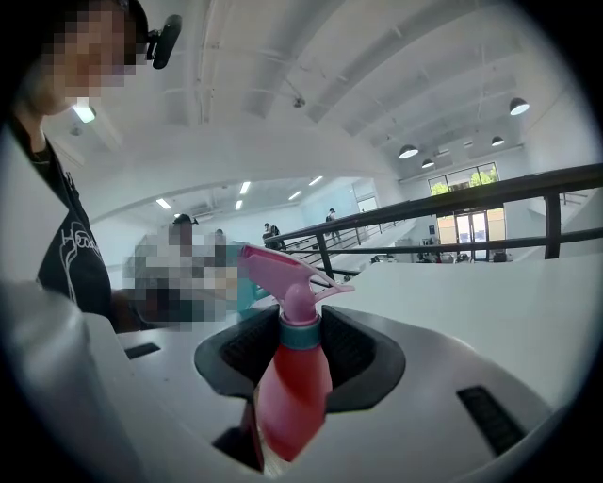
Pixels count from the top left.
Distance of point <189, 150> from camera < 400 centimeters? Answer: yes
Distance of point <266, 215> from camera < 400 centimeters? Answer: no
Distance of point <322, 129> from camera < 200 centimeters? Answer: no
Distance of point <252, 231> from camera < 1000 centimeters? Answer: yes
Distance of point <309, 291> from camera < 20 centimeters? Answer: yes
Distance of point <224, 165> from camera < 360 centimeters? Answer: yes
